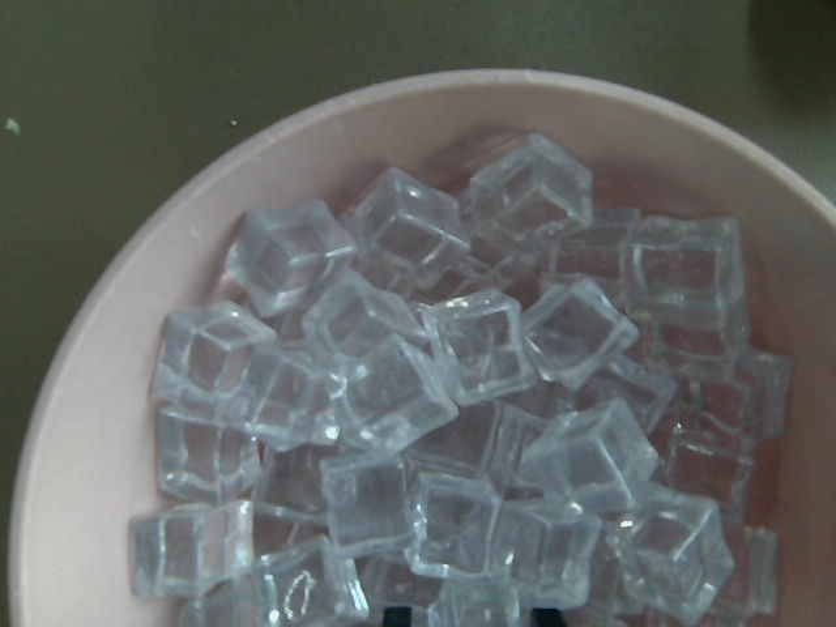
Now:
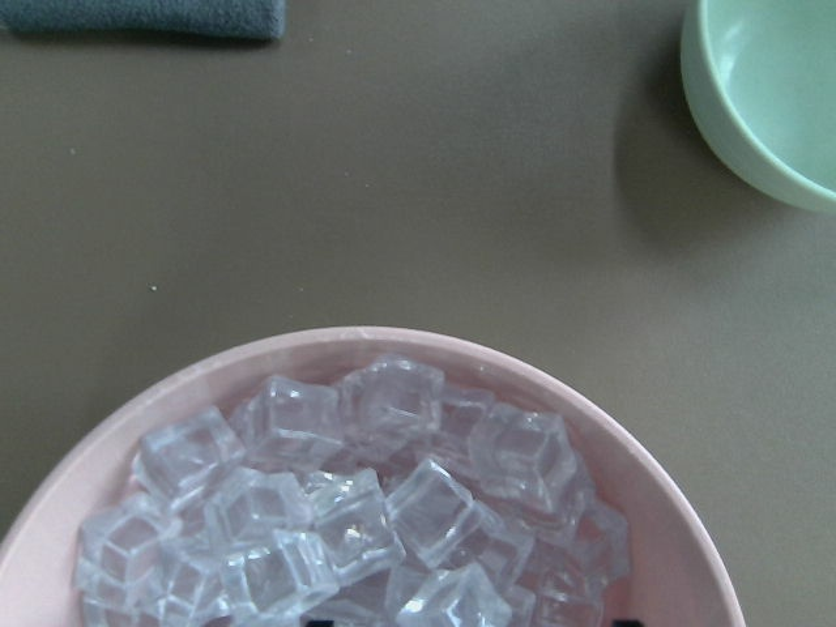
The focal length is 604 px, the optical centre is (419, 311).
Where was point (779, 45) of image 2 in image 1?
out of view
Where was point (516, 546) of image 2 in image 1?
[654, 392]
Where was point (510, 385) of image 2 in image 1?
[671, 185]
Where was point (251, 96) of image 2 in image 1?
out of view
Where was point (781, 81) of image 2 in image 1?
out of view
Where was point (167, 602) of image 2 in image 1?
[254, 425]
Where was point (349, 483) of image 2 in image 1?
[465, 307]
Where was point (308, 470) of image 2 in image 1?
[418, 290]
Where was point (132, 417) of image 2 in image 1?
[240, 174]
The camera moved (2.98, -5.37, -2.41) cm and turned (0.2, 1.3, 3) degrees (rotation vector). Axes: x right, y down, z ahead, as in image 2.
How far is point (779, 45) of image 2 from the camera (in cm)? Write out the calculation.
In image 1: out of view, so can't triangulate
Estimated depth ≈ 25.7 cm
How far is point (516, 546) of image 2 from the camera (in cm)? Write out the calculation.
In image 1: (654, 392)
Lens distortion: small
With the camera's turn undone = (654, 392) rotated by (-0.2, -1.3, -3) degrees = (642, 381)
Disparity in y = 381 − 546 = -165 px
Pixels from centre = 381 − 311 = 70 px
Depth = (focal length × move down − pixels from centre × move ahead) ÷ disparity = (604 × (-5.37) − 70 × (-2.41)) ÷ (-165) = (-3243.48 − (-168.7)) ÷ (-165) = -3074.78 ÷ (-165) = 18.6 cm
